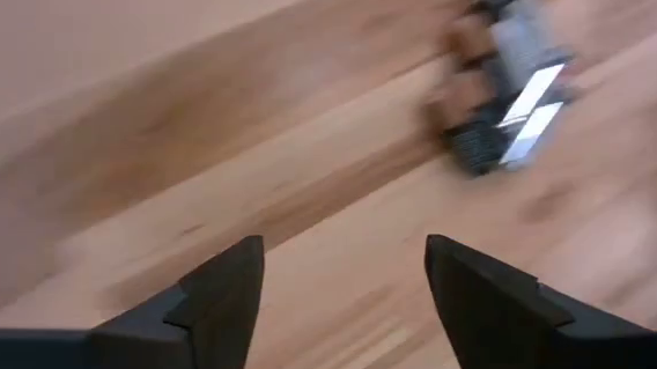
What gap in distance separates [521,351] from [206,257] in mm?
119

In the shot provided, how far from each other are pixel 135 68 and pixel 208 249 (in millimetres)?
73

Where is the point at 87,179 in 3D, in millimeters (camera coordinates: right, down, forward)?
(-85, -2, 128)

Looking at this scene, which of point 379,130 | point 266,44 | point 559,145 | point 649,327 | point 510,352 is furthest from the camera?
point 649,327

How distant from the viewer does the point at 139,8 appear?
4.87 inches

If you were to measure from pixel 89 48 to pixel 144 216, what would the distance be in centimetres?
6.1

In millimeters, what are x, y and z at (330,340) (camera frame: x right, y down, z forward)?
(1, 78, 185)

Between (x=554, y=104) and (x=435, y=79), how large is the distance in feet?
0.250

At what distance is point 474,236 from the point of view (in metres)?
0.211

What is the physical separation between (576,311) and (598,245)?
24.5cm

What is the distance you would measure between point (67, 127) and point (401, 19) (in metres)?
0.138

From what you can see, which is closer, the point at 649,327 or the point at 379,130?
the point at 379,130

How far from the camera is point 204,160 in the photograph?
14.3 cm

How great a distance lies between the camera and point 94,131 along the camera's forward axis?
0.126m

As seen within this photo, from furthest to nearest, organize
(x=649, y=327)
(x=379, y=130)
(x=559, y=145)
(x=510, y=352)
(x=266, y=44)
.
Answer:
(x=649, y=327)
(x=559, y=145)
(x=379, y=130)
(x=266, y=44)
(x=510, y=352)

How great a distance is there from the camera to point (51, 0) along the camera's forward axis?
0.373 ft

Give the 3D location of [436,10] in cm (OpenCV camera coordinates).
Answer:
(4.9, -7.8, 17.1)

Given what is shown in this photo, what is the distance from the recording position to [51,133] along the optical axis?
0.121 meters

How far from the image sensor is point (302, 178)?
0.529ft

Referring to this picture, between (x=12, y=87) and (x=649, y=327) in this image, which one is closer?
(x=12, y=87)

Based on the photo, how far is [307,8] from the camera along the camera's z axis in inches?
5.78

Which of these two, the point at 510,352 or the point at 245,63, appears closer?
the point at 510,352

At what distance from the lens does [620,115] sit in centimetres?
24.2
